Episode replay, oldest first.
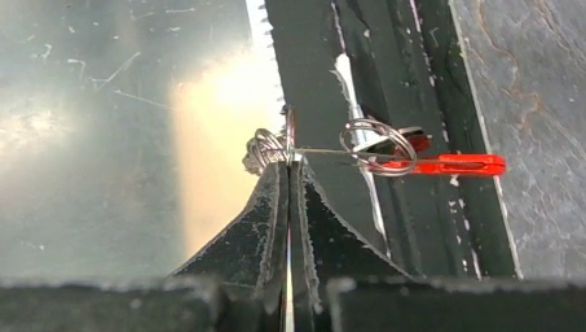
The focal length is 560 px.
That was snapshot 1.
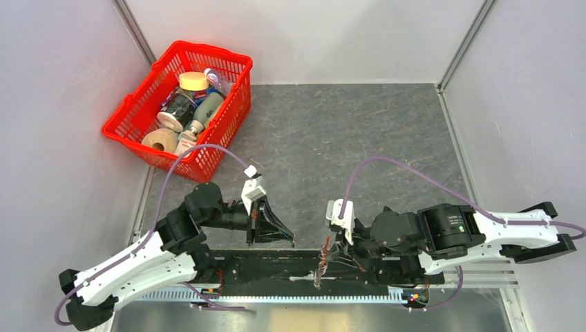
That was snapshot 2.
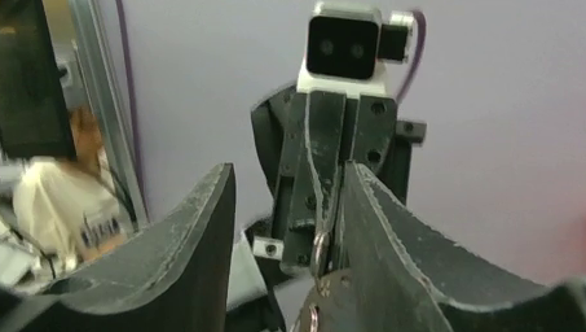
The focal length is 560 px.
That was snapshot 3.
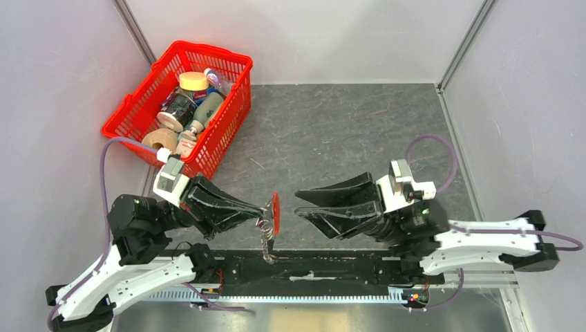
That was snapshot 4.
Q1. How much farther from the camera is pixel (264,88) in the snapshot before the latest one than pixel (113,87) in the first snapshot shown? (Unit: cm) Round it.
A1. 27 cm

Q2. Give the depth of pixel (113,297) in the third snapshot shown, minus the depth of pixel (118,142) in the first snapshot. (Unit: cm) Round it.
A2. -39 cm

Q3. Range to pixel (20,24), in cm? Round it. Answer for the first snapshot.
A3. 48 cm

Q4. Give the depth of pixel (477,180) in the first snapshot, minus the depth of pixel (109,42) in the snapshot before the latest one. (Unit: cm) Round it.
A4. -33 cm

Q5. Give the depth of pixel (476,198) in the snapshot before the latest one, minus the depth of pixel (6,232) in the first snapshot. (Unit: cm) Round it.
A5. 28 cm

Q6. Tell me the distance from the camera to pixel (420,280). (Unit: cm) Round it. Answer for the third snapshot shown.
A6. 8 cm

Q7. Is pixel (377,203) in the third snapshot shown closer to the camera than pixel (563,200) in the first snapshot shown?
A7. yes

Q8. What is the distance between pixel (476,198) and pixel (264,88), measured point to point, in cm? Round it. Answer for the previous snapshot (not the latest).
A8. 32 cm

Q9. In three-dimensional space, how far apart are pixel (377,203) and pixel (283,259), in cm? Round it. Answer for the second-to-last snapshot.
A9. 18 cm

